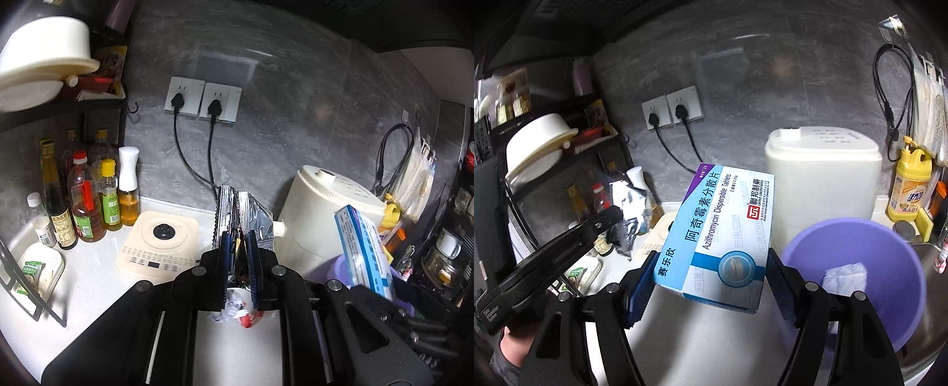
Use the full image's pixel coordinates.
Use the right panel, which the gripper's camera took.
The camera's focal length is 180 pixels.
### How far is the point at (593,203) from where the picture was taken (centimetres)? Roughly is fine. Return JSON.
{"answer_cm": 48}

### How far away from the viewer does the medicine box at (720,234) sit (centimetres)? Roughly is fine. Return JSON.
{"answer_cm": 11}

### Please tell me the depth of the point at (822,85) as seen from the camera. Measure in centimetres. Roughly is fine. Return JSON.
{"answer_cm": 30}

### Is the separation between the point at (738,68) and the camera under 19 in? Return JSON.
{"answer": true}

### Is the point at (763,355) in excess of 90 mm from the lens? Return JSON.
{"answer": true}

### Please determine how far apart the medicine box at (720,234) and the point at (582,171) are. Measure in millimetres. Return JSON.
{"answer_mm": 643}

